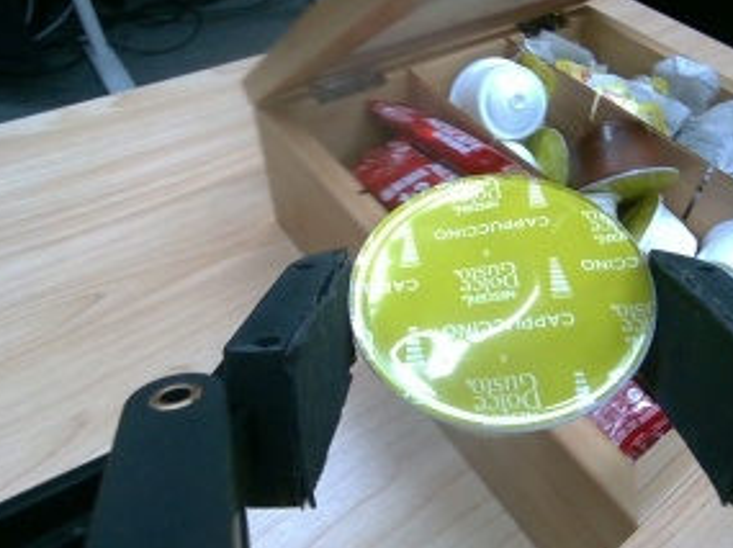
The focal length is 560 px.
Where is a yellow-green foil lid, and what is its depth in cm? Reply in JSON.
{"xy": [505, 286], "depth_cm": 8.9}
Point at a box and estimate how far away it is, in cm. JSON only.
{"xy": [595, 508], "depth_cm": 15.7}
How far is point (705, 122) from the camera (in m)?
0.292
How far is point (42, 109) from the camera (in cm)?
141.9
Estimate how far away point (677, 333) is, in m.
0.082
